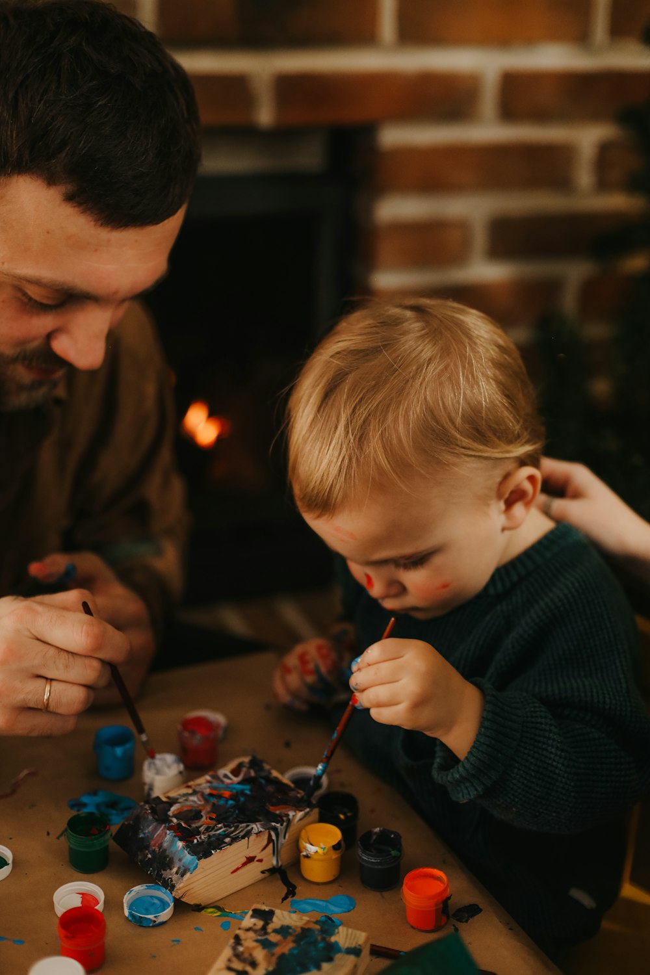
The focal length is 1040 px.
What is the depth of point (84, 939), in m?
0.785
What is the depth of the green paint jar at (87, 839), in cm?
89.2
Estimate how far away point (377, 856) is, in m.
0.880
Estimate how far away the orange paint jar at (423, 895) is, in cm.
83.4
